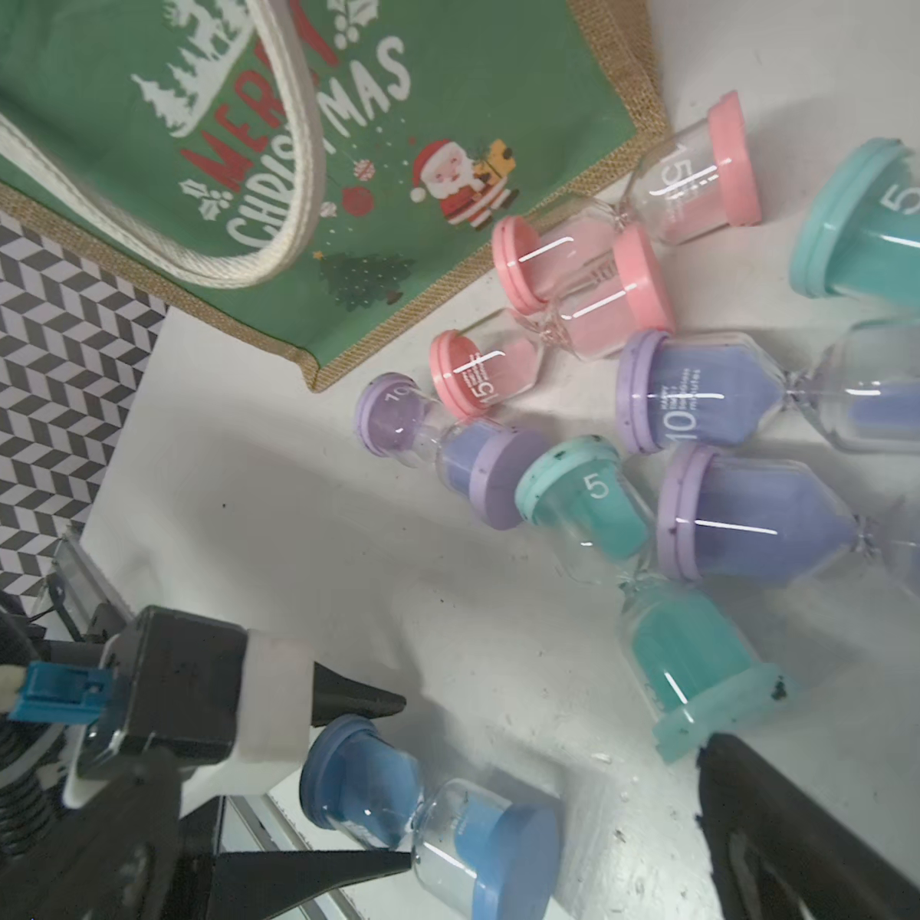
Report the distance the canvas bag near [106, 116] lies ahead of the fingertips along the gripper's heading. 0.170 m in the pointing direction.
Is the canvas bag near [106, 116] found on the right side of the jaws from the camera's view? no
